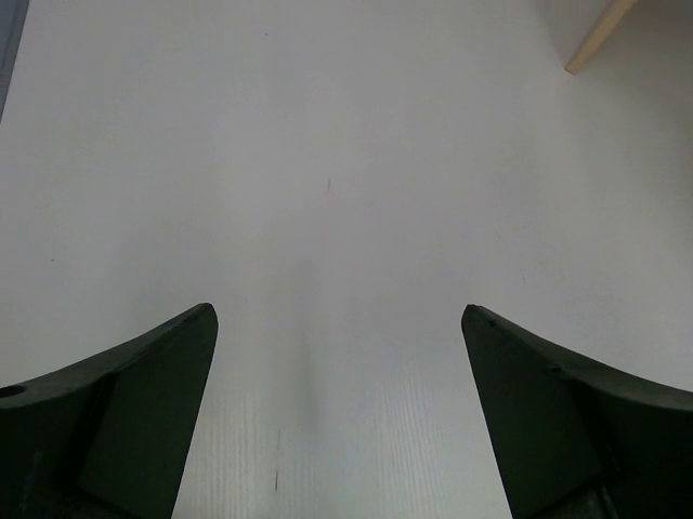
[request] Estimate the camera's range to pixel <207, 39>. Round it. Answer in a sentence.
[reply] Pixel <207, 39> sits 48cm from the camera.
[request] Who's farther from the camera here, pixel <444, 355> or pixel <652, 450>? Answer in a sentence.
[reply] Comparing how far pixel <444, 355> and pixel <652, 450> are from the camera, the farther is pixel <444, 355>.
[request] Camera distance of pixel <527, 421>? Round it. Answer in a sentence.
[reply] Pixel <527, 421> appears at a camera distance of 10cm.
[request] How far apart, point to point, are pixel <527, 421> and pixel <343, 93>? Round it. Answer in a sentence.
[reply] As the crow flies, pixel <527, 421> to pixel <343, 93> is 44cm.
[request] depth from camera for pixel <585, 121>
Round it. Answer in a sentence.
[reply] In camera coordinates, pixel <585, 121> has a depth of 49cm.
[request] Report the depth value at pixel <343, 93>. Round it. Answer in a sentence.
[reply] The photo places pixel <343, 93> at a depth of 47cm.
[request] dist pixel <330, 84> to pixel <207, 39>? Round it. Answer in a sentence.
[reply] The segment joining pixel <330, 84> and pixel <207, 39> has a length of 15cm.
